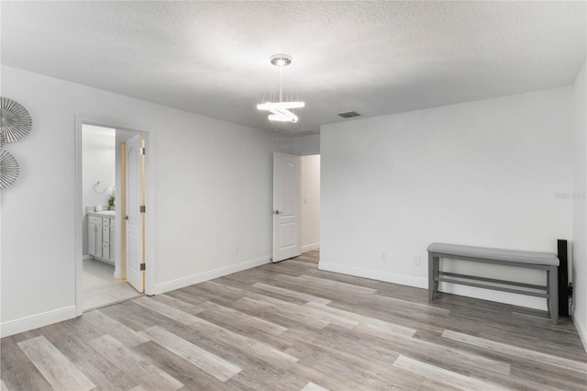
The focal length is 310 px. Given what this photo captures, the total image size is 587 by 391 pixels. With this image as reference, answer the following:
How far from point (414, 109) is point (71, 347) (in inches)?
189

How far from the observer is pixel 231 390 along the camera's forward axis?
84.1 inches

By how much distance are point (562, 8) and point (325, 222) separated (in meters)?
4.02

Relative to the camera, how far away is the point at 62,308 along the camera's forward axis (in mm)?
3260

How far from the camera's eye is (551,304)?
3209 mm

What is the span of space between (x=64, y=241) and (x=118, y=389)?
1.89m

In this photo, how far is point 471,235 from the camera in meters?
4.02

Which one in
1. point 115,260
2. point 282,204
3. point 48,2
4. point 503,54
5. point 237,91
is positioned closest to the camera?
point 48,2

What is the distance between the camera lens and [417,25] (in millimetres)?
2209

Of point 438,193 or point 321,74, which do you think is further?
point 438,193

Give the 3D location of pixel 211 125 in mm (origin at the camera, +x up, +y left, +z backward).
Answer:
(1104, 1291, -4875)

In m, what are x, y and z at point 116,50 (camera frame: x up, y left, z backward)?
(1.21, 1.49, -2.60)

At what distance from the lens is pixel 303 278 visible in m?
4.91

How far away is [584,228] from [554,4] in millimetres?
1992

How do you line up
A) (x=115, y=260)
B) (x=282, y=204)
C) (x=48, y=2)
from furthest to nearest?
(x=282, y=204) → (x=115, y=260) → (x=48, y=2)

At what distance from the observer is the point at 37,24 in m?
2.18

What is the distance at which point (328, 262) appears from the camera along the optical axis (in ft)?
17.6

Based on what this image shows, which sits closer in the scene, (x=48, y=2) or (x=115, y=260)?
(x=48, y=2)

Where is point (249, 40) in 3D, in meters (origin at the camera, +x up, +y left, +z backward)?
(1.20, 0.34, -2.41)

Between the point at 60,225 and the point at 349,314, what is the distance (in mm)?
3258

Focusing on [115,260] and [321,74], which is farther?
[115,260]

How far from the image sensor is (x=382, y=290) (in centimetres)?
431

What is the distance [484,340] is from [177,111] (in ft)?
14.8
